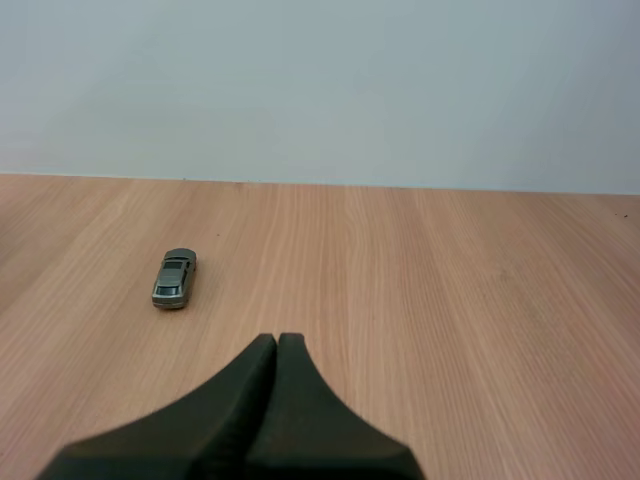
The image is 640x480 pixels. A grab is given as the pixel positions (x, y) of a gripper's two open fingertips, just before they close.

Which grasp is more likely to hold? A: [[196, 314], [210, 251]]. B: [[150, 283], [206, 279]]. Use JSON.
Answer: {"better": "B", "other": "slips"}

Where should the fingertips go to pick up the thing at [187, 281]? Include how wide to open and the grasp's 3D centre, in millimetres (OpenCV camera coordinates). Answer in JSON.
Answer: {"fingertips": [[149, 282], [207, 279]], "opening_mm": 47, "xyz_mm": [-119, 31, 321]}

